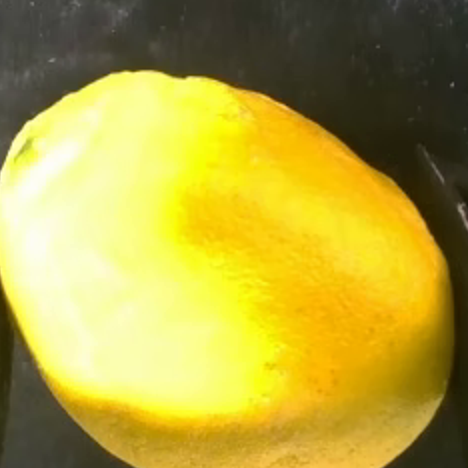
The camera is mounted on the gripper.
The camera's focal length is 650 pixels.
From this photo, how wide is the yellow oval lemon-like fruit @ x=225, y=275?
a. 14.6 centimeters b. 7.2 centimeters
b
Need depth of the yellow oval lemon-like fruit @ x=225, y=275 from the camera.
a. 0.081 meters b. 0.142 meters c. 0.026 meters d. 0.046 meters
a
